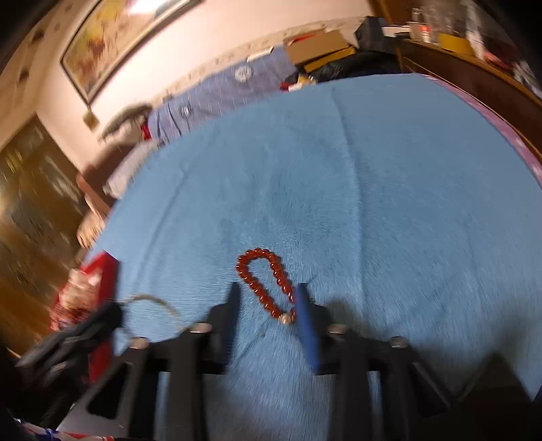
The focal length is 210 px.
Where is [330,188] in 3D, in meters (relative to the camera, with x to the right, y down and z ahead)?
(0.061, -0.044, 0.190)

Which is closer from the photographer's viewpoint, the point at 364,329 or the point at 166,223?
the point at 364,329

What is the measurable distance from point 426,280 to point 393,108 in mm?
271

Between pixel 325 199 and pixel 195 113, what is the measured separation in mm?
1662

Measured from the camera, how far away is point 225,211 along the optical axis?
23.4 cm

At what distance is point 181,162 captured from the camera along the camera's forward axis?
407 millimetres

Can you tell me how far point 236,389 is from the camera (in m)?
0.116

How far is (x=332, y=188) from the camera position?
18.9 cm

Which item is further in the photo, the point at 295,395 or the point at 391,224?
the point at 391,224

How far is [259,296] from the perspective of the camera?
155 millimetres

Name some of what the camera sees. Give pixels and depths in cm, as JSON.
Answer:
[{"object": "blue bedspread", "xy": [390, 189], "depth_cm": 16.0}]

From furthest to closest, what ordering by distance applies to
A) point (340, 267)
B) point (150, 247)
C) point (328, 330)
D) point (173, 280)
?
1. point (150, 247)
2. point (173, 280)
3. point (340, 267)
4. point (328, 330)

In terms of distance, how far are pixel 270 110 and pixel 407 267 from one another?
1.296 feet

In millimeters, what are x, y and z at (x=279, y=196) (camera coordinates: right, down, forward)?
(14, -39, 212)

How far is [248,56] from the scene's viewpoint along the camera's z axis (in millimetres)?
1158

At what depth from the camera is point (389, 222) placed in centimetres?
14.5

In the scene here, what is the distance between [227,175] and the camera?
281 mm

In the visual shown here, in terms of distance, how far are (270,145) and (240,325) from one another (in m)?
0.244
